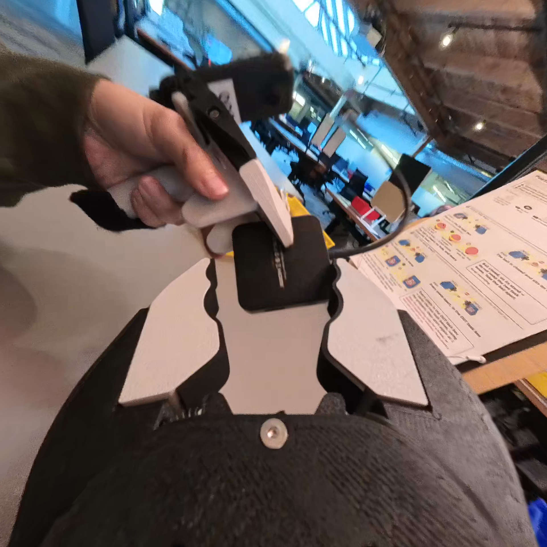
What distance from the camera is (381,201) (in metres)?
1.994

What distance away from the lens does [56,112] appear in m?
0.147

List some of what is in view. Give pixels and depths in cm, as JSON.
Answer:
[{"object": "switch", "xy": [281, 266], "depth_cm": 14.5}, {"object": "printed sheet", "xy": [461, 266], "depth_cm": 44.0}]

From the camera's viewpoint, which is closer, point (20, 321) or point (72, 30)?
point (20, 321)

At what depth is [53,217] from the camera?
0.290 metres

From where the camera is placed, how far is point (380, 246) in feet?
0.635

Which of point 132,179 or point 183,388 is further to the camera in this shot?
point 132,179

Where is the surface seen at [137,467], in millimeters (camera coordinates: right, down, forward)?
(-27, 38, 45)

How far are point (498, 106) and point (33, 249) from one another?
23.388 ft

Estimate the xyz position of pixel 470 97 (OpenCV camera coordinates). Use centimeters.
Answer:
(417.6, -372.9, 487.2)

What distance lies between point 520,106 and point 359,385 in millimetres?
6793

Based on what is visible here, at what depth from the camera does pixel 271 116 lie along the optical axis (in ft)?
0.708

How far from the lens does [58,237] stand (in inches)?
10.81

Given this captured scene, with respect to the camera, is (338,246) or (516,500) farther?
(338,246)

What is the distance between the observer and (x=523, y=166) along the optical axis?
648 millimetres

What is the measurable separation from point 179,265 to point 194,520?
352mm

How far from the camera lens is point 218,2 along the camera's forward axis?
4404 mm

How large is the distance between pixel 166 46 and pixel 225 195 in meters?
3.171
